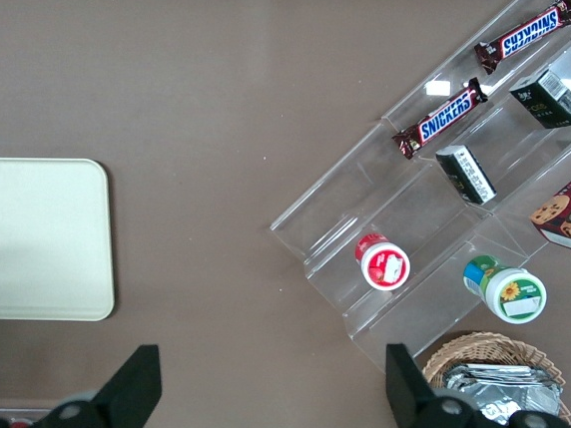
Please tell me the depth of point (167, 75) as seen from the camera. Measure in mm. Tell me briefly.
It's about 589 mm away.
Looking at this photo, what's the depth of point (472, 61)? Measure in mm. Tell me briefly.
The depth is 549 mm.
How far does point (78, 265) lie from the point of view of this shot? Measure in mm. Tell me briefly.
Close to 640 mm.
